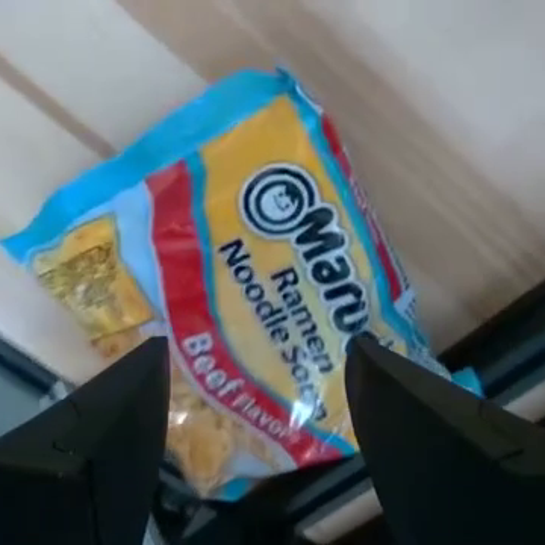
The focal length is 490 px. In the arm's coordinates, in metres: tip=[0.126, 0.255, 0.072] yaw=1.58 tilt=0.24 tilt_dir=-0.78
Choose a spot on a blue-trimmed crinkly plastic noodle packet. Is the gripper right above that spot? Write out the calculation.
Blue-trimmed crinkly plastic noodle packet: at (206, 244)
Where the gripper would land: (281, 216)
Gap right in the image ≈ -0.021 m
Gap up in the image ≈ 0.004 m
Image right, in the arm's axes = (cos(yaw), sin(yaw)) = (cos(1.58), sin(1.58)) = (-0.009, 1.000)
Image up, in the arm's axes = (-sin(yaw), cos(yaw)) = (-1.000, -0.009)
Move = gap right × image right + gap up × image up = -0.021 × (-0.009, 1.000) + 0.004 × (-1.000, -0.009) = (-0.004, -0.021) m
Target = tip + move = (0.126, 0.255) + (-0.004, -0.021) = (0.122, 0.234) m
Length of the move = √((-0.004)² + (-0.021)²) = 0.021 m
Lined up (within 0.02 m)? 0.021 ≥ 0.02, so no
